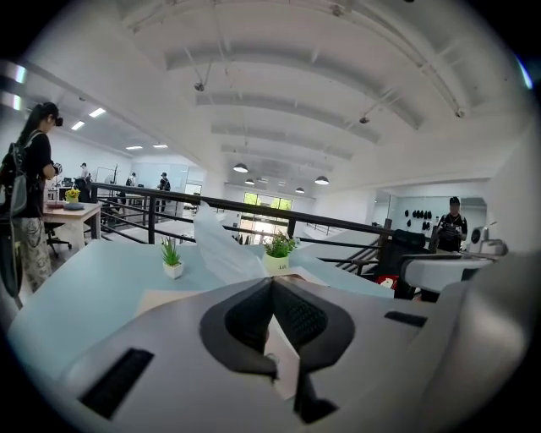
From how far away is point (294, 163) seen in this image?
6039 mm

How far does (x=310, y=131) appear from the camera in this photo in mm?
3922

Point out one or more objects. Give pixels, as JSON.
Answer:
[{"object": "sheet", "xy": [222, 249]}]

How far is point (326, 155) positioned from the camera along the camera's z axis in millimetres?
5047

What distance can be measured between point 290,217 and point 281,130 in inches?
178.37

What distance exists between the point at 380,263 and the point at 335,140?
4704 millimetres

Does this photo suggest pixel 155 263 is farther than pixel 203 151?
No

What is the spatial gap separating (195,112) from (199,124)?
51.0 cm

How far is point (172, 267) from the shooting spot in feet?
1.036

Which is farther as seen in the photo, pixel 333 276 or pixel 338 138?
pixel 338 138

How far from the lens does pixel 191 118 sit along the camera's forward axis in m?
3.072

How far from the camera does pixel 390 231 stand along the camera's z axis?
114.9cm

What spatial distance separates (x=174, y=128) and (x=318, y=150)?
16.745 feet

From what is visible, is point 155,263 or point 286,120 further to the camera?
point 286,120

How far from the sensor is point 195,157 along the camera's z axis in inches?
157.95

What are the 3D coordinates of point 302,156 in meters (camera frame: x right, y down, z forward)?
(1.468, -2.950, 5.637)

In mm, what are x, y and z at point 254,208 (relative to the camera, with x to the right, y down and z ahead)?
(-131, -77, 1015)

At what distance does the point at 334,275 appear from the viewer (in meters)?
0.563
